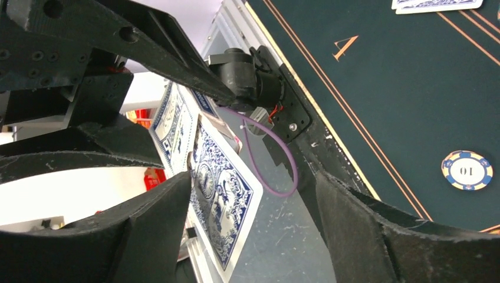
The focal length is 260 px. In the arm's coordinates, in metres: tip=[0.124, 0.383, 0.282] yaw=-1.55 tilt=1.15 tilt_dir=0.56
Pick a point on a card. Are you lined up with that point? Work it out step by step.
Card: pixel (226, 193)
Where the gripper would land, going straight down: (251, 190)
Gap right in the picture ≈ 0.012 m (measured parallel to the ground, though from here the point appears left of the landing spot)
Gap up in the picture ≈ 0.001 m
Picture right, in the arm's axes = (cos(yaw), sin(yaw)) = (cos(-1.55), sin(-1.55)) = (0.021, -1.000)
Picture up, in the arm's axes = (-sin(yaw), cos(yaw)) = (1.000, 0.021)
Move = gap right * picture right + gap up * picture up = 0.012 * (0.021, -1.000) + 0.001 * (1.000, 0.021) = (0.001, -0.012) m
New position = tip + move = (0.124, 0.383) + (0.001, -0.012) = (0.125, 0.371) m
Distance to move = sqrt(0.001^2 + (-0.012)^2) = 0.012 m
Lined up (within 0.02 m)? 0.012 < 0.02, so yes
